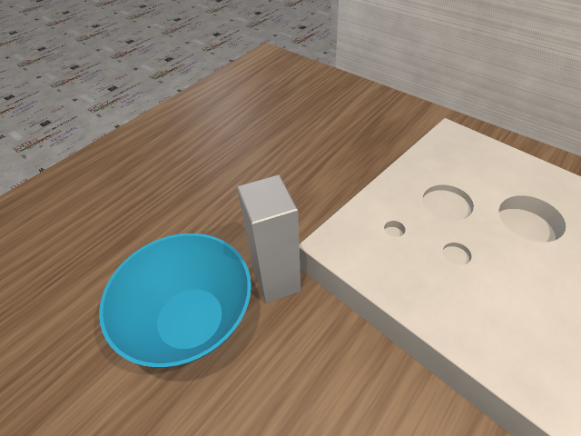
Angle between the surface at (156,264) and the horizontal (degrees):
58
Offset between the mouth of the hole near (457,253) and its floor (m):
0.005
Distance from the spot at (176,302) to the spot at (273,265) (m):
0.087
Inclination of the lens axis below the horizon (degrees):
49
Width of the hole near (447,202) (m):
0.040
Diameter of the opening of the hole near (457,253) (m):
0.020
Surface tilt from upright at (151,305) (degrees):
38
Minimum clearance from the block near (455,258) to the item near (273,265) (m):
0.006
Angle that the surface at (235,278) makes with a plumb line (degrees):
31
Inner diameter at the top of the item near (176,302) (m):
0.095
